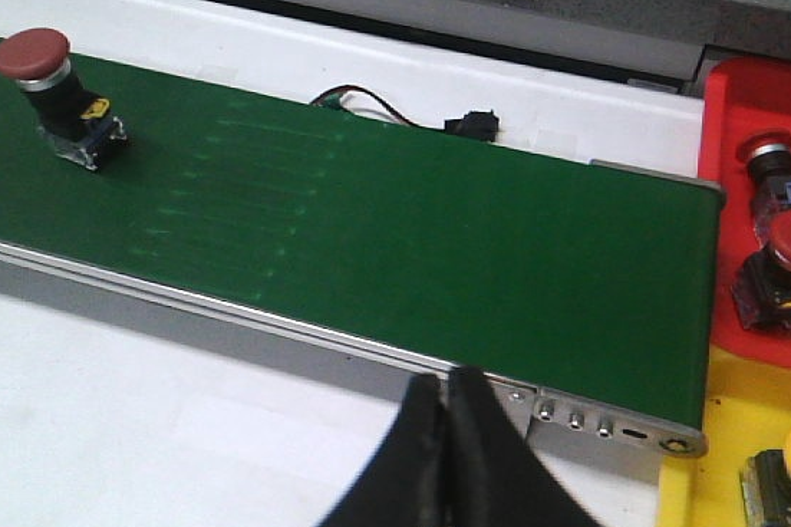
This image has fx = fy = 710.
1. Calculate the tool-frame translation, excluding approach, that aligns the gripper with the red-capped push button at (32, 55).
Move 21.3cm to the left and 2.8cm up.
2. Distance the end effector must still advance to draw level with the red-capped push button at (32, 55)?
About 27.3cm, forward only.
